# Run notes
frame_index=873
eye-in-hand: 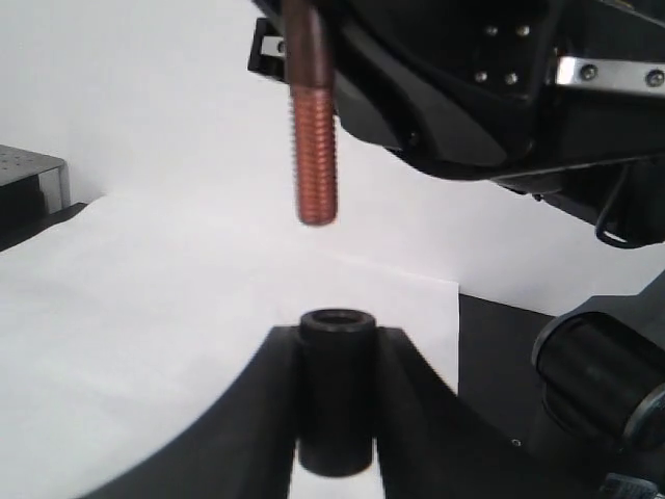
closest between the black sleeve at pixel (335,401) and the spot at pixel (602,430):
black sleeve at pixel (335,401)
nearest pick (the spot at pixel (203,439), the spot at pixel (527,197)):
spot at pixel (203,439)
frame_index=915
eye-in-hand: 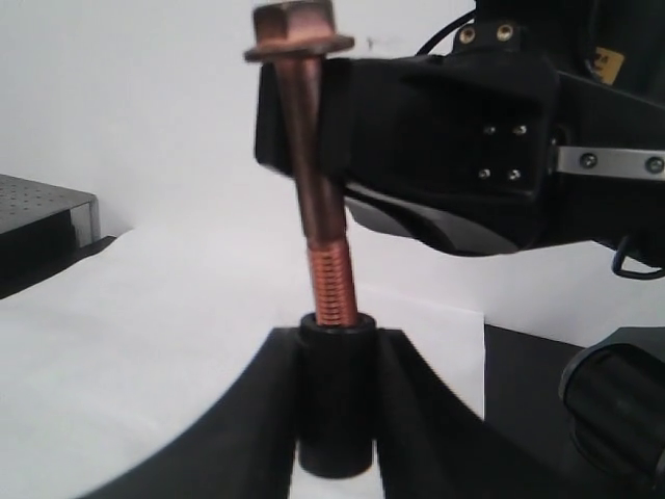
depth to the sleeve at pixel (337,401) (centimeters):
10
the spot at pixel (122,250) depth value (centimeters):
76
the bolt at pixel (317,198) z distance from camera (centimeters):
10
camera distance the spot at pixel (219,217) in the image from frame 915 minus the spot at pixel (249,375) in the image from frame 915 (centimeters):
67
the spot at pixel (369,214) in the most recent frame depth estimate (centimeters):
18
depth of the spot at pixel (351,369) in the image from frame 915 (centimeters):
10
